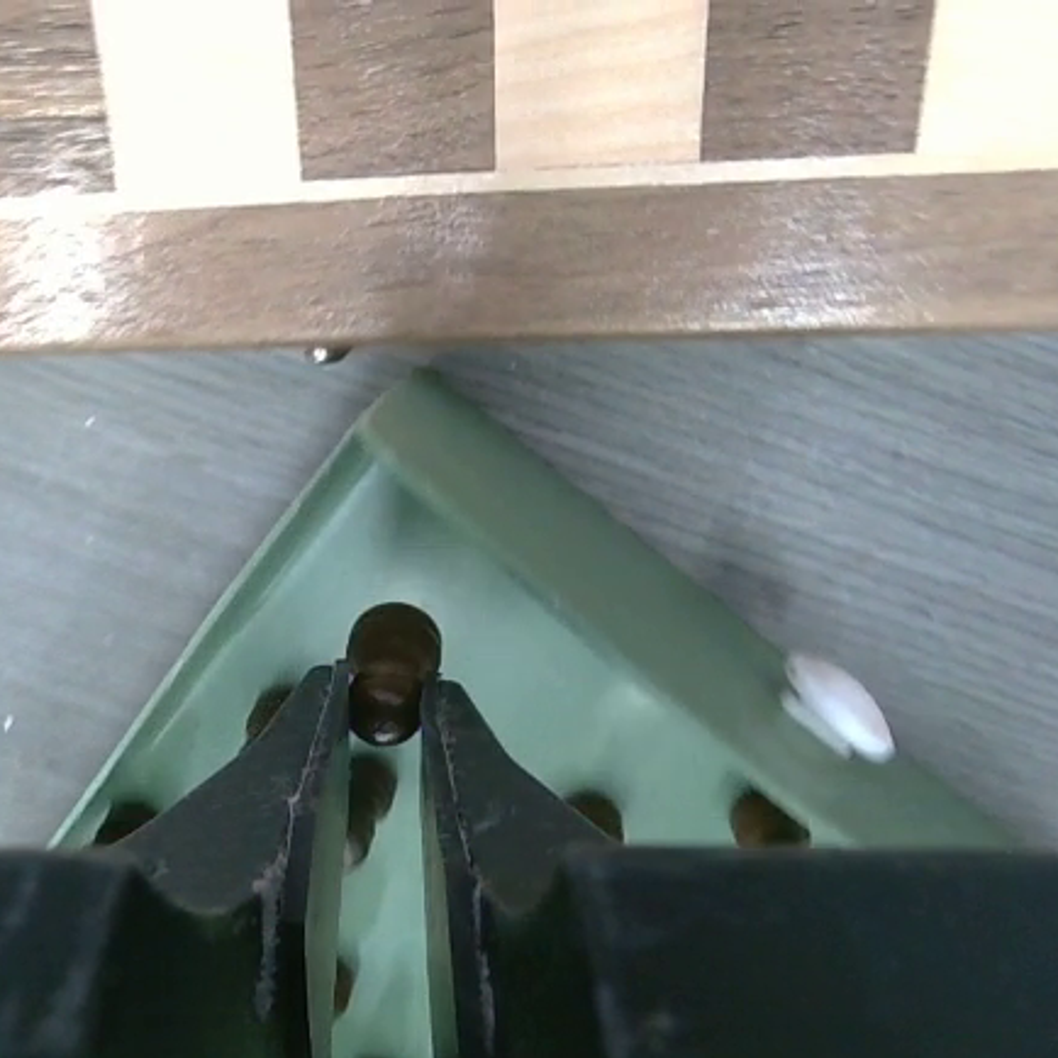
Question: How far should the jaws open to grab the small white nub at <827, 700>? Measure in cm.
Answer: 1.1 cm

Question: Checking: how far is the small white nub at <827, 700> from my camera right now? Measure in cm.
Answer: 15.4 cm

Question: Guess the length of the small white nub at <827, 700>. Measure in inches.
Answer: 0.8 in

